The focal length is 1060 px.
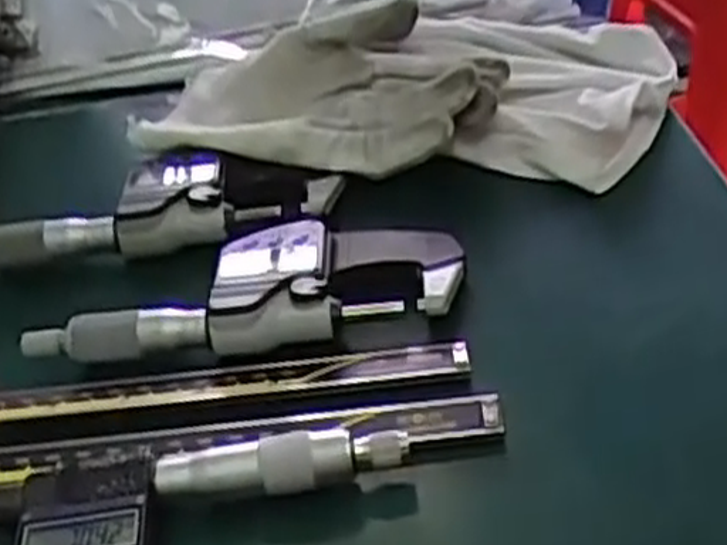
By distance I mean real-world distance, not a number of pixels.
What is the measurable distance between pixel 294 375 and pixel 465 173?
0.434 ft

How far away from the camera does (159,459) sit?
0.333 m

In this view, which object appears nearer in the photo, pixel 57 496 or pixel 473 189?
pixel 57 496

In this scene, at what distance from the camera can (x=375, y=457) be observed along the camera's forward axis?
326 mm

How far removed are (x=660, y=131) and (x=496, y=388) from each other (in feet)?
0.556

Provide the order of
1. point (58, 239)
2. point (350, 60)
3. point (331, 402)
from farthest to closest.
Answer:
point (350, 60) > point (58, 239) > point (331, 402)

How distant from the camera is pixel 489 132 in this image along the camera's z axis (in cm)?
43.8

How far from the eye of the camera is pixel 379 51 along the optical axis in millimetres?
470

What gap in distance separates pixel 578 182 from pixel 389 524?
0.560ft

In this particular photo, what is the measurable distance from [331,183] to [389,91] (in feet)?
0.168

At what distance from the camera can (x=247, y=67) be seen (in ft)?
1.638

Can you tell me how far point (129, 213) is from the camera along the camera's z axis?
0.418 meters

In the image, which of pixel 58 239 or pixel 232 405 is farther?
pixel 58 239

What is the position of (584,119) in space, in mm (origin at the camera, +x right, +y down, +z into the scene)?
(92, -64, 440)

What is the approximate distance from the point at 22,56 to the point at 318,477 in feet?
1.147

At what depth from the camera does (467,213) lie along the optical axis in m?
0.423

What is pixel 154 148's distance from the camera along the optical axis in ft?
1.517

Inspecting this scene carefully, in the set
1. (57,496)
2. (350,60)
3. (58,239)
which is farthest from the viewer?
(350,60)

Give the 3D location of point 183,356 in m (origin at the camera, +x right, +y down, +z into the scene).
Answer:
(-0.063, 0.030, 0.375)

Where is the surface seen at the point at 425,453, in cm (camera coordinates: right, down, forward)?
(1.9, 5.6, 33.1)

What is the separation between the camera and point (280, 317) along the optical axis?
37.1 centimetres

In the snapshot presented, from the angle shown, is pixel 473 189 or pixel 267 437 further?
pixel 473 189

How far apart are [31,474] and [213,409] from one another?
60 mm
